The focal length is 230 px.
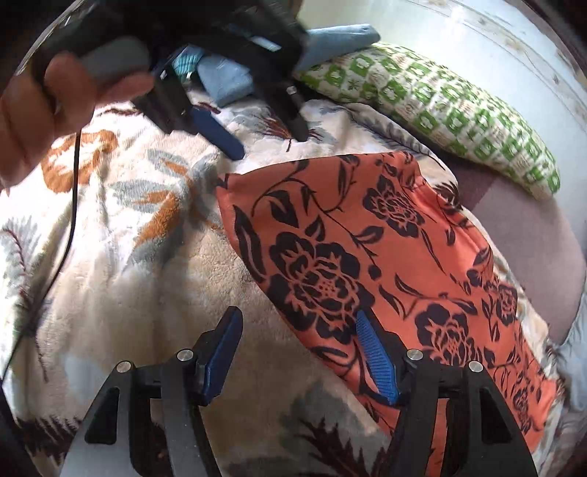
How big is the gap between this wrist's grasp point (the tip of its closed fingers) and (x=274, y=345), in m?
0.02

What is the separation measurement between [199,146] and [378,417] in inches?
10.46

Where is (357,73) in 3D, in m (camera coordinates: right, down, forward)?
(0.107, -0.318, 0.301)

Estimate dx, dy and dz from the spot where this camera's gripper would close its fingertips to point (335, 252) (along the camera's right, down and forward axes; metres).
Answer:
(0.024, -0.036, 0.016)

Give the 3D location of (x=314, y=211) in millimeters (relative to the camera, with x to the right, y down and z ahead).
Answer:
(12, -28, 154)

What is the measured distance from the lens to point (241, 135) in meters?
0.24

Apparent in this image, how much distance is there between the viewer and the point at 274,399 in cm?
10.1

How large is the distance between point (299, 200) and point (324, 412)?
0.13 m

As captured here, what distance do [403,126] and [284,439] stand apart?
0.46 m

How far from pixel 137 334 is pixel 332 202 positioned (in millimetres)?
155

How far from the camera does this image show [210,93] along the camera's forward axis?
0.925ft

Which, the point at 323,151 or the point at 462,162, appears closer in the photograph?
the point at 323,151

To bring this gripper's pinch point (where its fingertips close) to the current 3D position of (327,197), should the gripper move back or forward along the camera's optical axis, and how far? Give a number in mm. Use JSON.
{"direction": "forward", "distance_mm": 33}

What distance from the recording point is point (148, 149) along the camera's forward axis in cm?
18.2

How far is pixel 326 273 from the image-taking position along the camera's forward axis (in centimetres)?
13.5

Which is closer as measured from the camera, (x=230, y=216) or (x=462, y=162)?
(x=230, y=216)

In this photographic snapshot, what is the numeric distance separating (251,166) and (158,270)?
0.460 feet

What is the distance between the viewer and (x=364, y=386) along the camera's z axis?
99 mm

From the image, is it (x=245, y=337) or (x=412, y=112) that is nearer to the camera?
(x=245, y=337)

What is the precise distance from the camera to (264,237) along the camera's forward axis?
0.13 m

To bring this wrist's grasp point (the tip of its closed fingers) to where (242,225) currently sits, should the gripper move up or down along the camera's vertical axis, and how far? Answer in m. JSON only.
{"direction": "up", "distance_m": 0.052}

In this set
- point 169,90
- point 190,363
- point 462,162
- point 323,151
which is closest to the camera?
point 190,363

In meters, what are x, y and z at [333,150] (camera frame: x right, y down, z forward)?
(0.048, -0.135, 0.279)

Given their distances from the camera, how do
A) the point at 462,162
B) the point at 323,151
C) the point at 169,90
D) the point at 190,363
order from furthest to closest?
1. the point at 462,162
2. the point at 323,151
3. the point at 169,90
4. the point at 190,363

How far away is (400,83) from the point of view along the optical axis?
0.933 ft

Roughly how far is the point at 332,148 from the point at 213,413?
12.10 inches

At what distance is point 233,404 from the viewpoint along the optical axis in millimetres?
95
